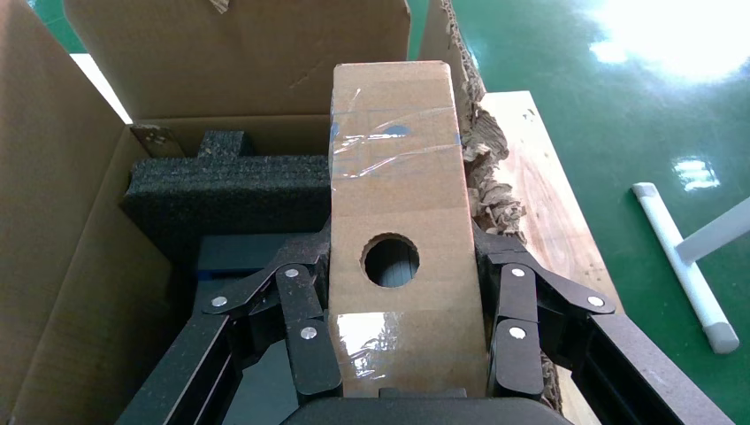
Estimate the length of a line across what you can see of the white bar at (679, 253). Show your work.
Real span ~ 52.6 cm
Edges: (644, 183), (729, 352)
Span in pixels = sqrt((729 - 644)**2 + (352 - 183)**2) = 189 px
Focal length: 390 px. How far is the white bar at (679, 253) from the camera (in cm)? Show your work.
Depth = focal length * real span / span in pixels = 390 * 52.6 / 189 = 108.5 cm
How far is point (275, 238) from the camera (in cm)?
40.2
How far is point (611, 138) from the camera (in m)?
1.384
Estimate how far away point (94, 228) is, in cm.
32.3
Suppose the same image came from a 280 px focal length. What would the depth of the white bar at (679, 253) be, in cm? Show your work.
Depth = focal length * real span / span in pixels = 280 * 52.6 / 189 = 77.9 cm
